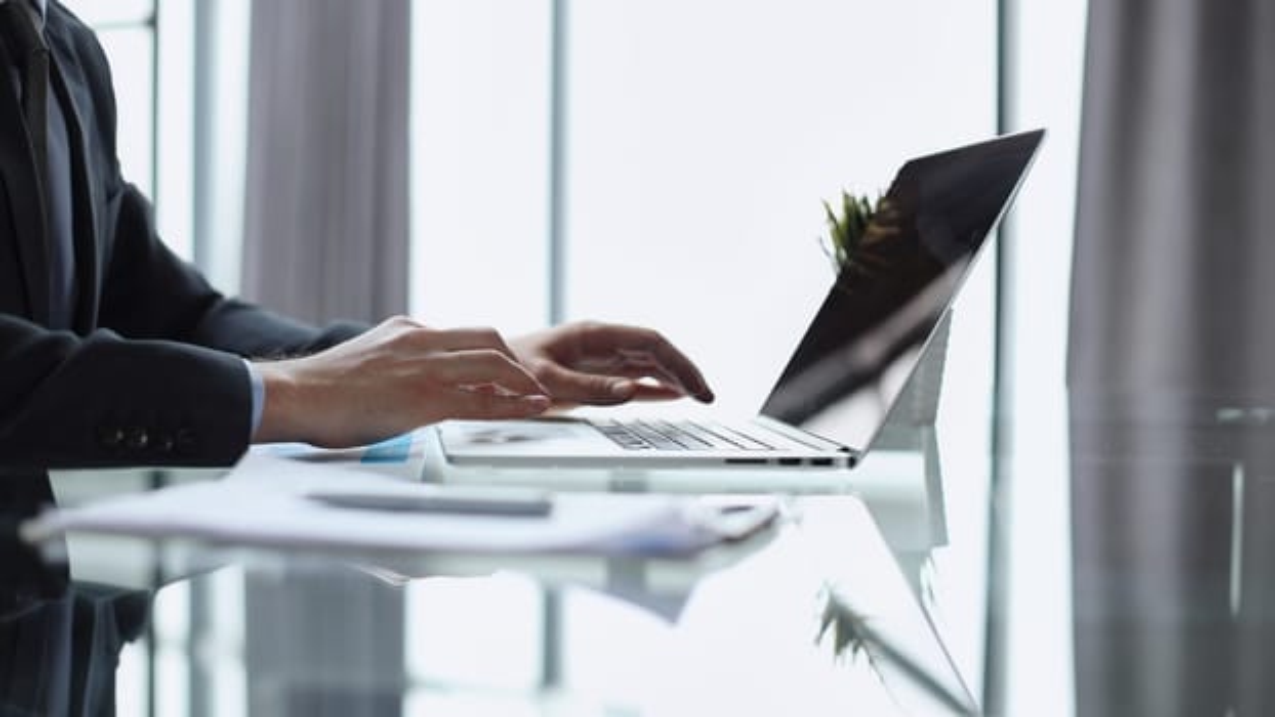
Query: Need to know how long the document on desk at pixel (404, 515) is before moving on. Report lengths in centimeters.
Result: Judging from the image, the document on desk at pixel (404, 515) is about 29.6 centimeters long.
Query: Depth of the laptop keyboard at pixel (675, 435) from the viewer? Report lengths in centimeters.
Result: In this image, the depth of the laptop keyboard at pixel (675, 435) is roughly 111.3 centimeters.
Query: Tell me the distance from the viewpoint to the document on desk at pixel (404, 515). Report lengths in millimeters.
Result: Measured from the camera, the document on desk at pixel (404, 515) is 720 millimeters away.
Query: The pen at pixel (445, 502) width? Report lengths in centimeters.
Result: The span of the pen at pixel (445, 502) from edge to edge is 0.9 centimeters.
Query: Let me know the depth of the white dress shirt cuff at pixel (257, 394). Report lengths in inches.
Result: The range from the camera to the white dress shirt cuff at pixel (257, 394) is 37.9 inches.
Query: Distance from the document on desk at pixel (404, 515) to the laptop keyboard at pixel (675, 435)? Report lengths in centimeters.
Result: The laptop keyboard at pixel (675, 435) and the document on desk at pixel (404, 515) are 41.1 centimeters apart.
